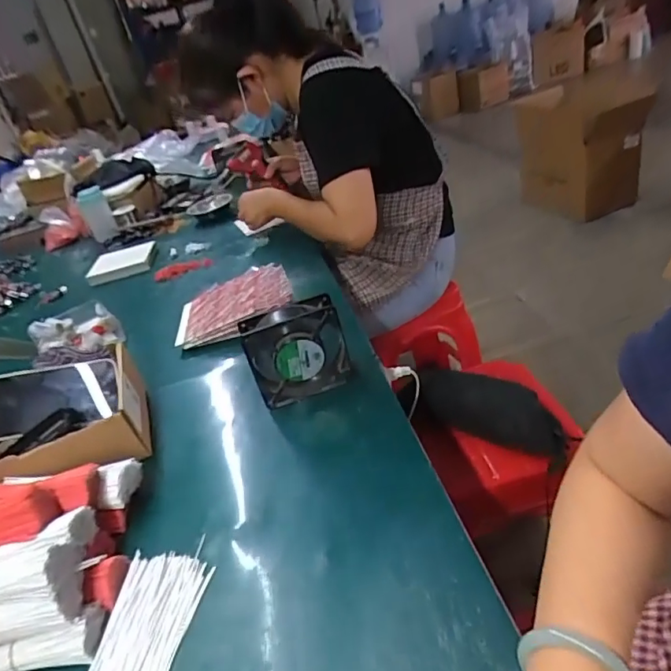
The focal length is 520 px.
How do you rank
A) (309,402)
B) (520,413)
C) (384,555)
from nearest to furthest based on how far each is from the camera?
(384,555)
(309,402)
(520,413)

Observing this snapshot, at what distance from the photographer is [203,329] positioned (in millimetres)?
823

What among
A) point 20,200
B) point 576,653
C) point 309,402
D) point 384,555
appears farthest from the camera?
point 20,200

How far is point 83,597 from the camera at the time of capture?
47.3 centimetres

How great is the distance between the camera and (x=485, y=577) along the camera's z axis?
42.3 cm

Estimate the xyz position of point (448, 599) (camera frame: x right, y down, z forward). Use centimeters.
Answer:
(9.1, 21.2, 42.0)

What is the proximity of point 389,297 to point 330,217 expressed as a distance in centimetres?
22.4

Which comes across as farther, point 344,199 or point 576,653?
point 344,199

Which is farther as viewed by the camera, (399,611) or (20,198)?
(20,198)

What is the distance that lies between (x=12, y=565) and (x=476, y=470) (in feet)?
1.981

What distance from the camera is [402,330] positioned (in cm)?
126.8

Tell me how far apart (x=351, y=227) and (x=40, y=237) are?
0.964 m

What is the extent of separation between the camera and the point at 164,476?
2.186ft

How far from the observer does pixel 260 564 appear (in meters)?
0.491

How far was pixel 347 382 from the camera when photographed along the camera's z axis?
0.678 m

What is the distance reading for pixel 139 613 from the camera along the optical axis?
1.535ft

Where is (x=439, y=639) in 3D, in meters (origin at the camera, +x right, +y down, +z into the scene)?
(0.079, 0.231, 0.398)

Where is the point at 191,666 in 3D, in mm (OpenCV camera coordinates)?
(-118, 272, 430)

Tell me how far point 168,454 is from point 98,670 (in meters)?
0.273

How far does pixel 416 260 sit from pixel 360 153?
0.500 m

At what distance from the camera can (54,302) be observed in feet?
3.783

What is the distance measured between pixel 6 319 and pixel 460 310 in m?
1.075

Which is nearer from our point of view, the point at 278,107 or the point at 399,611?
the point at 399,611
